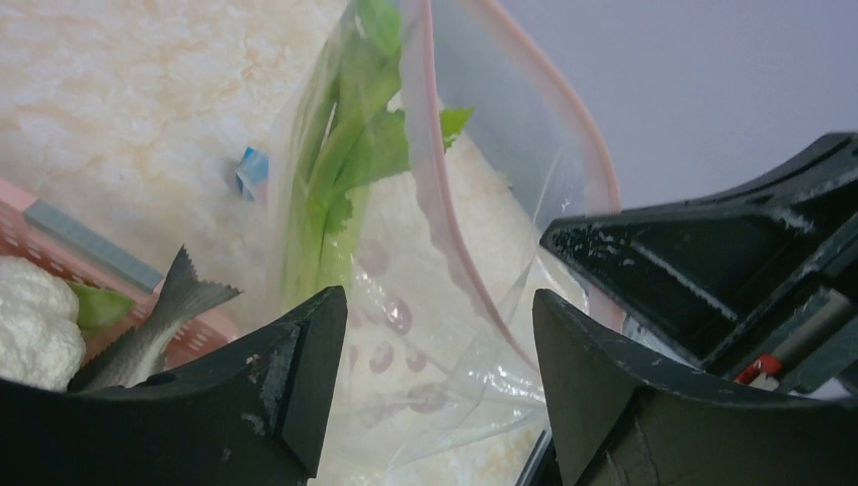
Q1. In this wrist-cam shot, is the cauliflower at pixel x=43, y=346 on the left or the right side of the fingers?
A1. left

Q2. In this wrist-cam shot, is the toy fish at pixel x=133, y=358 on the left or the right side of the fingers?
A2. left

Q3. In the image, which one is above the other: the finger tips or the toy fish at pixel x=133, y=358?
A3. the finger tips

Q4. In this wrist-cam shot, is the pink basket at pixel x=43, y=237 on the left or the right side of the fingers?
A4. left

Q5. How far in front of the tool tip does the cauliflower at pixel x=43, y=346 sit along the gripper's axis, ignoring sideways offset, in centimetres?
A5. 3.1 centimetres

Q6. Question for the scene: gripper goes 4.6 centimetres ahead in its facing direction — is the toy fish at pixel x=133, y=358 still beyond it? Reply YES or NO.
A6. NO

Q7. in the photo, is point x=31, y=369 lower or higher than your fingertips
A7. lower

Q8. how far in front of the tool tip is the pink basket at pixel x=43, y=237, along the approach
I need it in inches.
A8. 3.6 inches

